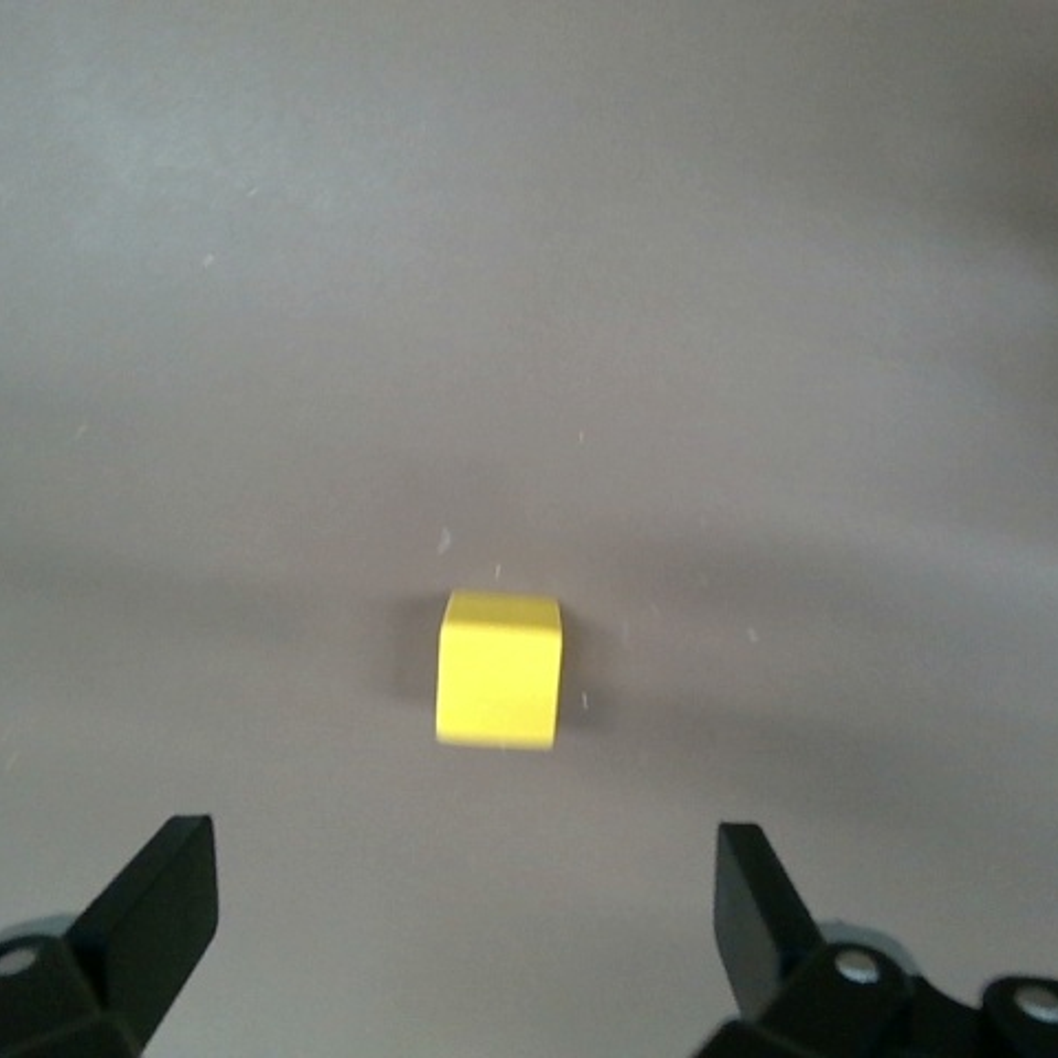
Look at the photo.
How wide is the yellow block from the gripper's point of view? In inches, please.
2.0
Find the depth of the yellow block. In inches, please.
13.7
